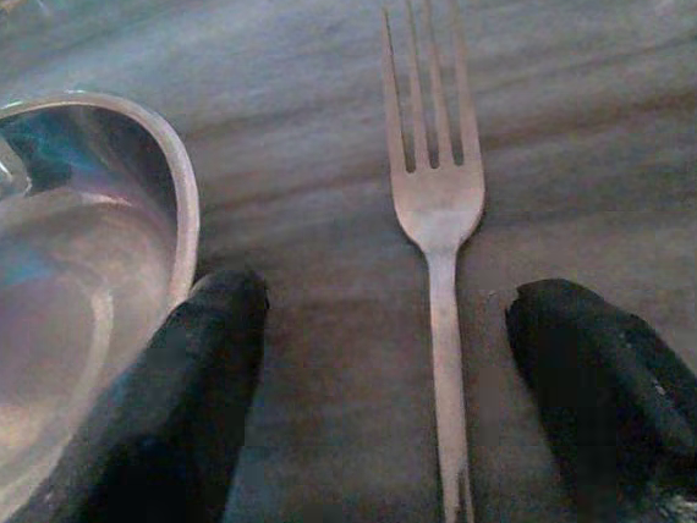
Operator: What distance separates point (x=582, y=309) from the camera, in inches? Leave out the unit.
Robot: 3.2
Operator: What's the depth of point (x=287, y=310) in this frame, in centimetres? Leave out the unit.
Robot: 11.6
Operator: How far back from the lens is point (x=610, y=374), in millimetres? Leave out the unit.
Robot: 67
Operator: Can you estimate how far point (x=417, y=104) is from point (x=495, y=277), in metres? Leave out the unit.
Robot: 0.059
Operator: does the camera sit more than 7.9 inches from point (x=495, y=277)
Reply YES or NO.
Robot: NO.
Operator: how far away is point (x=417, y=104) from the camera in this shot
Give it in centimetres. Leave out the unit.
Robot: 13.9
